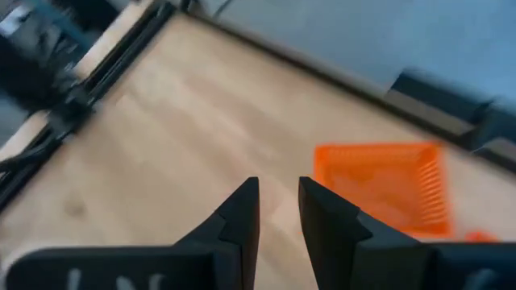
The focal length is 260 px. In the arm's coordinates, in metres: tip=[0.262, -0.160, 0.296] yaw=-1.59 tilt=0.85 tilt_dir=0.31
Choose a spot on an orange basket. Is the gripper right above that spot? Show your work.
Orange basket: pixel (384, 176)
Going straight down, the gripper lands at: (340, 244)
Gap right in the picture ≈ 0.072 m
Gap up in the picture ≈ 0.089 m
Picture right, in the arm's axes = (cos(yaw), sin(yaw)) = (cos(-1.59), sin(-1.59)) = (-0.019, -1.000)
Picture up, in the arm's axes = (-sin(yaw), cos(yaw)) = (1.000, -0.019)
Move = gap right × picture right + gap up × picture up = 0.072 × (-0.019, -1.000) + 0.089 × (1.000, -0.019) = (0.088, -0.074) m
New position = tip + move = (0.262, -0.160) + (0.088, -0.074) = (0.350, -0.234) m
Distance to move = √(0.088² + (-0.074)²) = 0.115 m
Lined up (within 0.02 m)? 0.115 ≥ 0.02, so no
